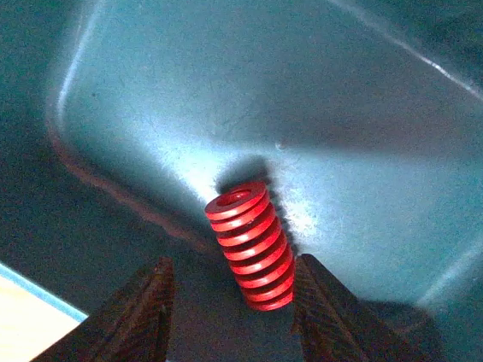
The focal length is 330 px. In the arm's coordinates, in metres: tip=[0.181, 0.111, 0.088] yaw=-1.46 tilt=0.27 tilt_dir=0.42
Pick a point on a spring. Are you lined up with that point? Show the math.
Spring: pixel (244, 221)
Going straight down, the gripper lands at: (244, 211)
Error right in the picture ≈ 0.001 m
Error up in the picture ≈ -0.004 m
Picture right, in the arm's axes = (cos(yaw), sin(yaw)) = (cos(-1.46), sin(-1.46)) = (0.111, -0.994)
Picture up, in the arm's axes = (-sin(yaw), cos(yaw)) = (0.994, 0.111)
Move = error right · picture right + error up · picture up = 0.001 · (0.111, -0.994) + (-0.004) · (0.994, 0.111) = (-0.004, -0.001) m
Goal = tip + move = (0.181, 0.111) + (-0.004, -0.001) = (0.177, 0.110) m
Distance to move = √((-0.004)² + (-0.001)²) = 0.004 m
Lined up (within 0.02 m)? 0.004 < 0.02, so yes
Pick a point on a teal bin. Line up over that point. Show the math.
Teal bin: pixel (136, 84)
Going straight down, the gripper lands at: (244, 211)
Error right in the picture ≈ -0.053 m
Error up in the picture ≈ 0.053 m
Picture right, in the arm's axes = (cos(yaw), sin(yaw)) = (cos(-1.46), sin(-1.46)) = (0.111, -0.994)
Picture up, in the arm's axes = (-sin(yaw), cos(yaw)) = (0.994, 0.111)
Move = error right · picture right + error up · picture up = -0.053 · (0.111, -0.994) + 0.053 · (0.994, 0.111) = (0.047, 0.059) m
Goal = tip + move = (0.181, 0.111) + (0.047, 0.059) = (0.228, 0.170) m
Distance to move = √(0.047² + 0.059²) = 0.075 m
Lined up before moving (within 0.02 m)? 0.075 ≥ 0.02, so no
